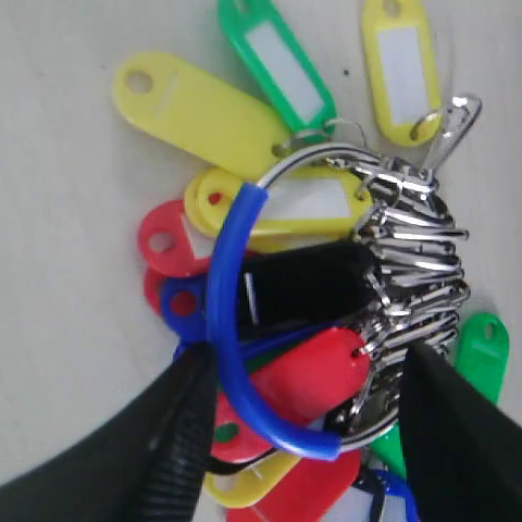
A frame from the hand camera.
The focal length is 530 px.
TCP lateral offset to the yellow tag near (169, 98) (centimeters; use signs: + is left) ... 3.6
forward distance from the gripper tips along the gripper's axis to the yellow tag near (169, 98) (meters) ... 0.037
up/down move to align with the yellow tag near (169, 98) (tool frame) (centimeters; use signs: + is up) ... 5.8
